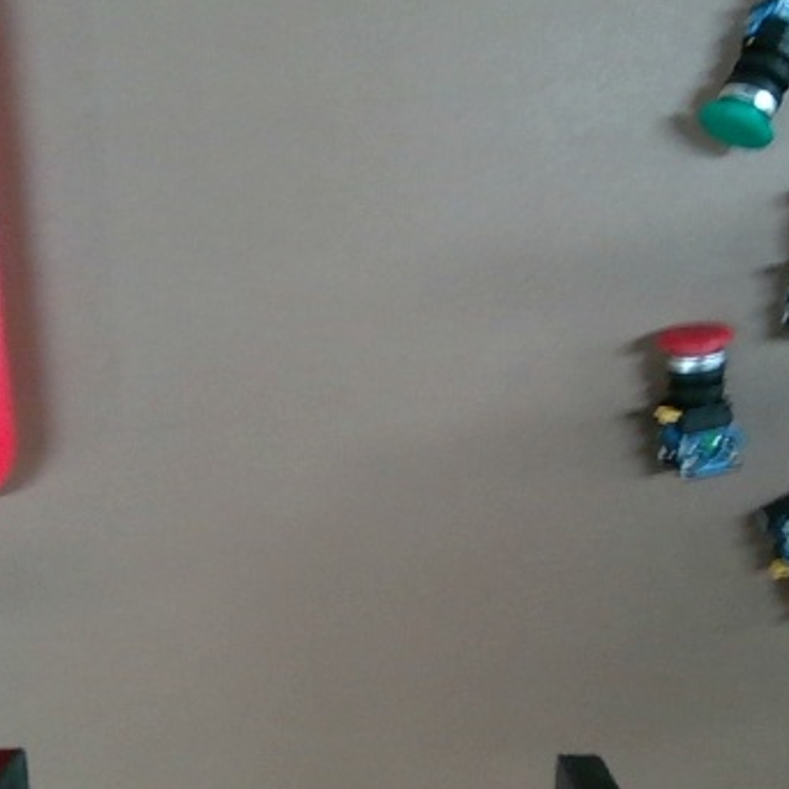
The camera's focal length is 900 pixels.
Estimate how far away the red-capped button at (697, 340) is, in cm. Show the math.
Physical span ≈ 3.6 cm
Edges: (656, 340), (730, 340)
Span in pixels = 730 − 656 = 74 px
Distance = focal length × physical span ÷ span in pixels = 900 × 3.6 ÷ 74 = 43.8 cm
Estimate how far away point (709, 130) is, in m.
0.45
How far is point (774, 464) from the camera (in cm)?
51.3
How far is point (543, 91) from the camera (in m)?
0.45
